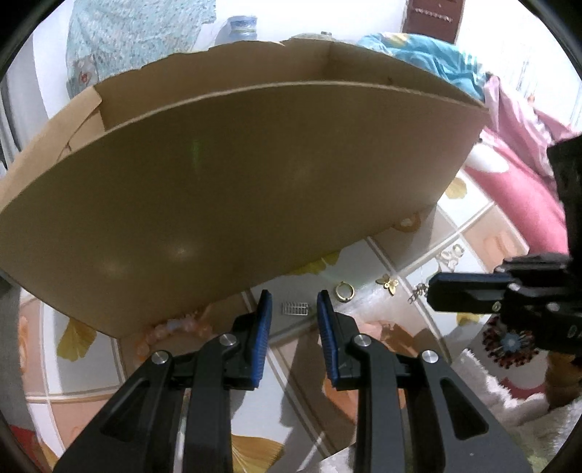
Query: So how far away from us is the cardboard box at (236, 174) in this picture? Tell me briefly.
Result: Roughly 5.9 cm from the viewpoint.
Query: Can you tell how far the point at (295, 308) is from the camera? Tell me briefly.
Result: Depth: 12.8 cm.
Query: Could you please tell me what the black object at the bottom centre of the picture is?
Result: It is a black two-fingered gripper.
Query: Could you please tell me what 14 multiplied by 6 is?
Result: 84
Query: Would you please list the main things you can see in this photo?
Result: Cardboard box, black grippers, small trinkets, beaded band, fabrics, patterned tiles
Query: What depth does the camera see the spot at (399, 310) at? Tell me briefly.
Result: Somewhere near 12.9 cm.
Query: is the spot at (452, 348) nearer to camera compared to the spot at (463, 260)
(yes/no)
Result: yes
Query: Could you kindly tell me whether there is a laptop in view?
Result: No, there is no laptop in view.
